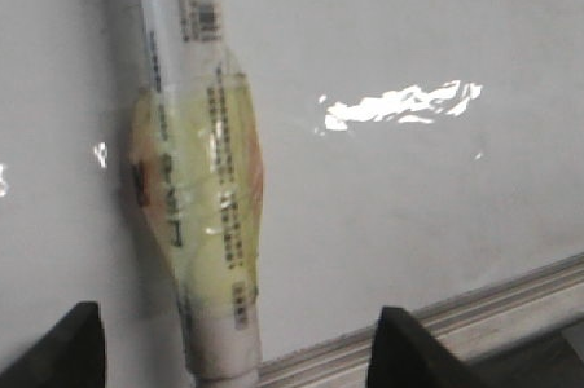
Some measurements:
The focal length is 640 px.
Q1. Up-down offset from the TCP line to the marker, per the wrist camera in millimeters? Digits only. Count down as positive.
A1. -32

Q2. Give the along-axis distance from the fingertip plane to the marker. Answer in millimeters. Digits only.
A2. 16

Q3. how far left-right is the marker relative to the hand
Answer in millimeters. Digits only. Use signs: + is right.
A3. -8

